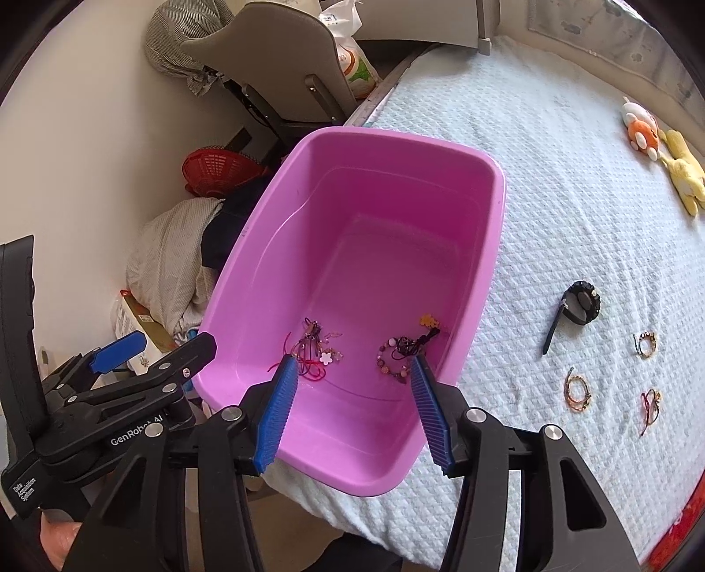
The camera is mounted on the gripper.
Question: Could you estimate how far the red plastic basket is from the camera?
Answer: 79.1cm

